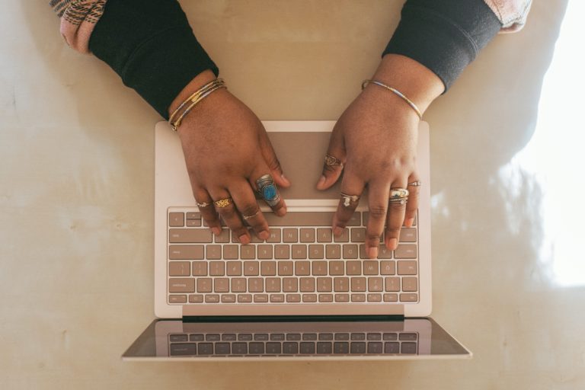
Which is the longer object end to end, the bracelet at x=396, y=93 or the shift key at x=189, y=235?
The bracelet.

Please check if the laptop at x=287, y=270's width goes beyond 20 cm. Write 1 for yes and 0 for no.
1

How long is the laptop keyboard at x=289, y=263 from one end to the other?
Roughly 27.3 cm.

